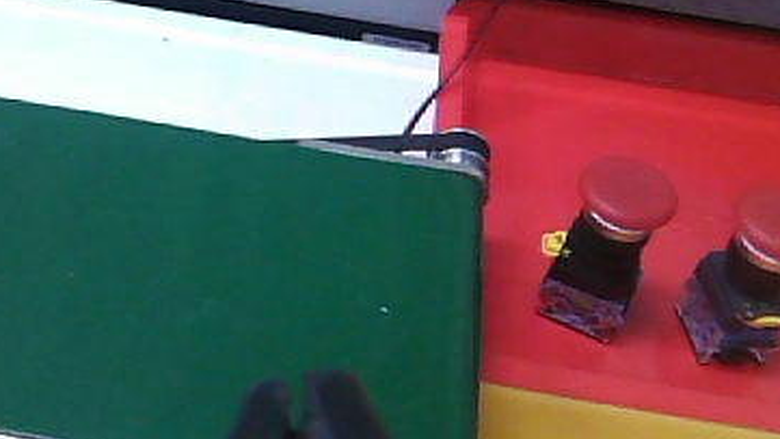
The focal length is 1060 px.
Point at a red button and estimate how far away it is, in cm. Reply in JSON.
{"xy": [627, 191], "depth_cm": 41.8}
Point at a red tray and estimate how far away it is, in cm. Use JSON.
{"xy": [569, 83], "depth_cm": 58.2}
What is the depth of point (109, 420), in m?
0.34
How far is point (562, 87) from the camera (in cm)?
57.9
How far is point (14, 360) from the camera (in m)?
0.35
